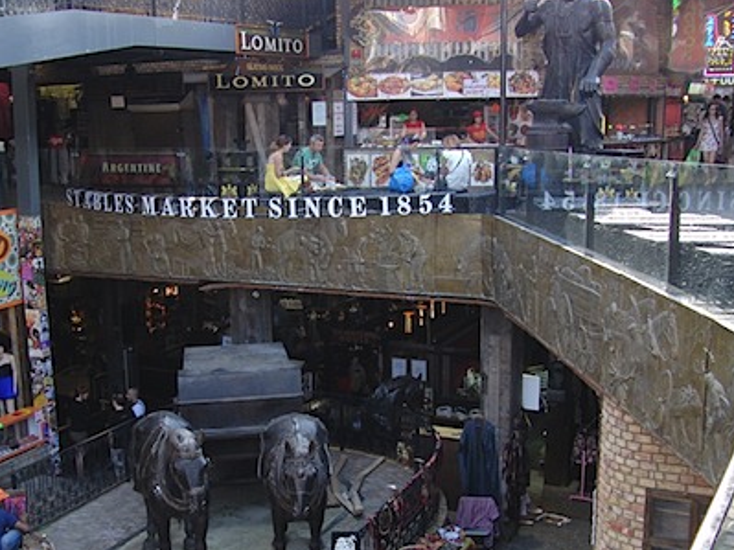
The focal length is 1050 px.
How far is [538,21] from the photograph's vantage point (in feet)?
50.2

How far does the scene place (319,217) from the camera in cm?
1817

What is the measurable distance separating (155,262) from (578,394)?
834 centimetres

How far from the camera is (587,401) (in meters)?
20.3

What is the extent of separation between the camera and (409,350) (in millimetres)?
22308

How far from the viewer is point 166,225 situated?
1933 centimetres

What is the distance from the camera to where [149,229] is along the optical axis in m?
19.5

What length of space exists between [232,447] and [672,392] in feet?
27.2

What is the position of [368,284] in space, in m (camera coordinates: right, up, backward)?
(0.03, -0.16, -18.18)

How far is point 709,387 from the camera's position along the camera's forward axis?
8975mm

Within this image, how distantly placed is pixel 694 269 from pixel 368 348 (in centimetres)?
1371

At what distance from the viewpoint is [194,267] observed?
1930 cm

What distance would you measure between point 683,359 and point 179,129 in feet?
52.0

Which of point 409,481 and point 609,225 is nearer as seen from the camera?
point 609,225

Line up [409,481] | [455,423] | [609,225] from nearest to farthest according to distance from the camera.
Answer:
[609,225] < [409,481] < [455,423]

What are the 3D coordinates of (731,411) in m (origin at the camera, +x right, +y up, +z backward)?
(2.90, -1.09, -8.48)

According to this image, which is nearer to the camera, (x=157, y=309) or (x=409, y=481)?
(x=409, y=481)

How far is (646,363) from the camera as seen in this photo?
10422 millimetres

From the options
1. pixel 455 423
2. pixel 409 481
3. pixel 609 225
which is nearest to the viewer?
pixel 609 225

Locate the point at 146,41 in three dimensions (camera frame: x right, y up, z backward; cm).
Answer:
(-377, 398, -1799)

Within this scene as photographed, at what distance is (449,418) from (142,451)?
329 inches

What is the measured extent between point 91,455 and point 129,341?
224 inches

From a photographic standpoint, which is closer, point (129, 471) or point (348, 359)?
point (129, 471)
